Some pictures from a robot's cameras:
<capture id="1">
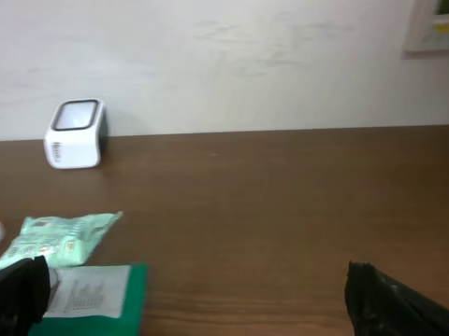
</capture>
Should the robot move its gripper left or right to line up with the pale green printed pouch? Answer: left
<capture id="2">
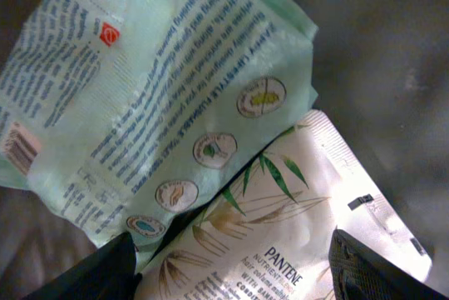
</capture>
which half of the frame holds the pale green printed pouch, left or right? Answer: left
